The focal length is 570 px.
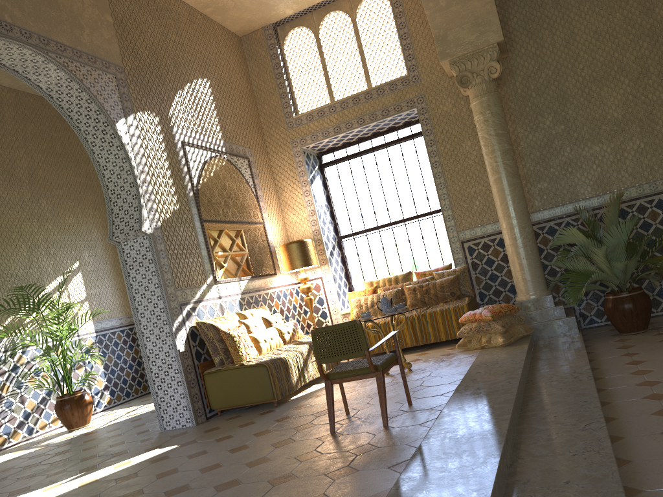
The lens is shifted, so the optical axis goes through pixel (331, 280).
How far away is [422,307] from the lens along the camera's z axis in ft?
38.8

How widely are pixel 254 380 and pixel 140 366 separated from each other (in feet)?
24.9

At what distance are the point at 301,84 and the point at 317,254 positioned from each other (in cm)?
406

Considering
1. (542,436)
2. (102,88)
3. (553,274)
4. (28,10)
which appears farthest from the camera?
(553,274)

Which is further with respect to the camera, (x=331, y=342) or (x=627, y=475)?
(x=331, y=342)

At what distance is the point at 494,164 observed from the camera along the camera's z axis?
10974 mm

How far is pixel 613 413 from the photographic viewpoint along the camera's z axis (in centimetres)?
605

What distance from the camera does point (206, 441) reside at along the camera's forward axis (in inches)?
304

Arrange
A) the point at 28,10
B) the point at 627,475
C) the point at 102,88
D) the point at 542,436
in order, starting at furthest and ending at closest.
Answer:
the point at 102,88
the point at 28,10
the point at 542,436
the point at 627,475

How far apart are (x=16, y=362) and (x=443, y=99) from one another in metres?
10.6

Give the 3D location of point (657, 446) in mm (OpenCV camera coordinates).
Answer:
(2797, 1428, 4919)

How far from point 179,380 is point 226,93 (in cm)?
662

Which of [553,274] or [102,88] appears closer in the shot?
[102,88]

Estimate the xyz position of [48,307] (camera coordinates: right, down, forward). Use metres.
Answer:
(-6.10, 0.59, 12.34)

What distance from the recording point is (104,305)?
579 inches

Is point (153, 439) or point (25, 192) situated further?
point (25, 192)

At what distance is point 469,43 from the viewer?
10785 mm

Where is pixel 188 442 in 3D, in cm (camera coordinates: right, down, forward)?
(-197, 223, 788)

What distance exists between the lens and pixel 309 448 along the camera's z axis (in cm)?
609

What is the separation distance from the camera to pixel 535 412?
6108 millimetres

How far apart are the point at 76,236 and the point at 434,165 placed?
896 cm

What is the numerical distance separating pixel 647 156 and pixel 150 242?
9.18 metres

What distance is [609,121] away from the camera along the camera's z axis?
11.0 m
